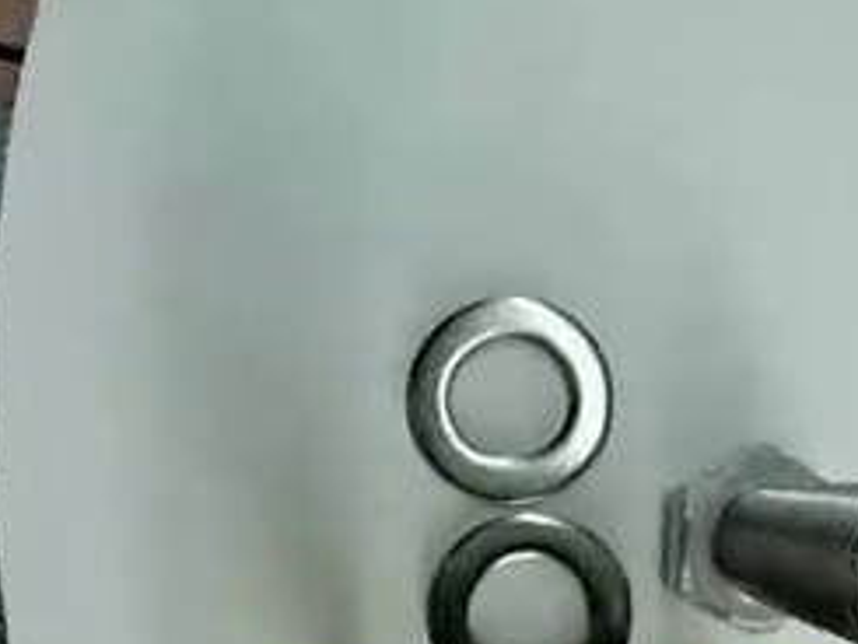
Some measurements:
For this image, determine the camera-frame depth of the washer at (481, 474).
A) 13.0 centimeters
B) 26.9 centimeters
A

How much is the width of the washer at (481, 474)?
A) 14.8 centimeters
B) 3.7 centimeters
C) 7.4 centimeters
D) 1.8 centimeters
B

